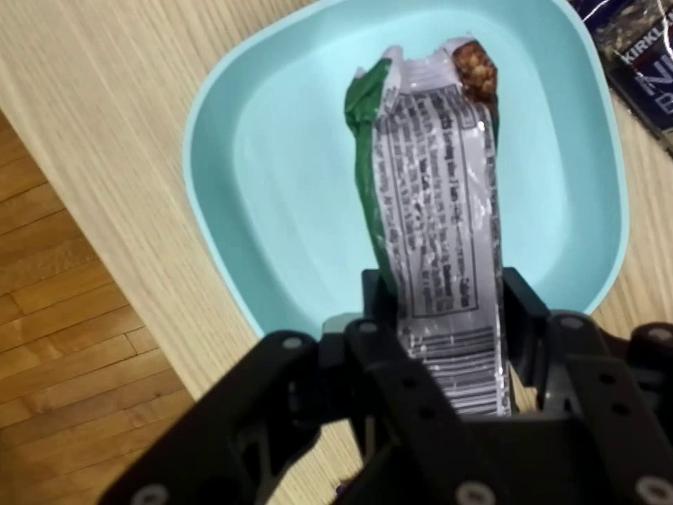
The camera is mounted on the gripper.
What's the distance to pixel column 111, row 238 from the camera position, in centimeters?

Its depth is about 27.6 centimeters.

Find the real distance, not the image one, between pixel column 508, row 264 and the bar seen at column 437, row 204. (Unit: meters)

roughly 0.149 meters

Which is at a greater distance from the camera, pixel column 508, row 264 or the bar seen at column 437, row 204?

Pixel column 508, row 264 is further away.

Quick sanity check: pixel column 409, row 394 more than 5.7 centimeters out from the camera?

Yes.

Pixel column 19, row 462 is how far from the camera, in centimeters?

About 130.0 centimeters.

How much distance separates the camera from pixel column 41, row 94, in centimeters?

About 25.0 centimeters.

